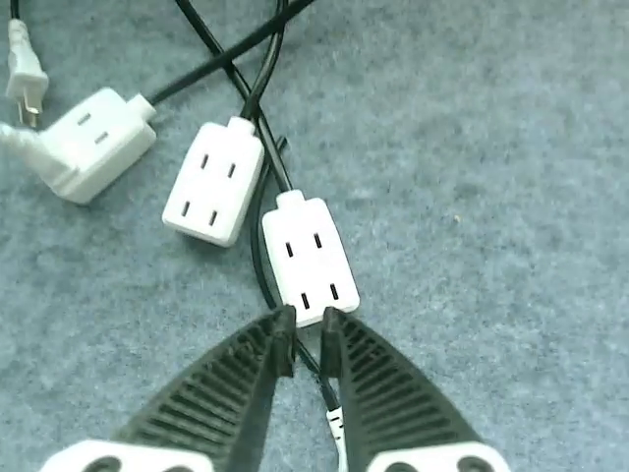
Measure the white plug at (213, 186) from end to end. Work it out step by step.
Physical size ≈ 5.6 cm
Edges: (195, 237), (239, 118)
Apparent size = √((239 − 195)² + (237 − 118)²) = 127 px
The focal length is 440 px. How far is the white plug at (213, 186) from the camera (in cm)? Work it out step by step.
Depth = focal length × physical size / apparent size = 440 × 5.6 / 127 = 19.4 cm
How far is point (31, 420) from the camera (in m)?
0.19
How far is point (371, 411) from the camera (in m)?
0.09
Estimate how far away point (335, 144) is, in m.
0.20
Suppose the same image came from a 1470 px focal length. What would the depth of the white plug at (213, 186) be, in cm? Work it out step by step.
Depth = focal length × physical size / apparent size = 1470 × 5.6 / 127 = 64.8 cm
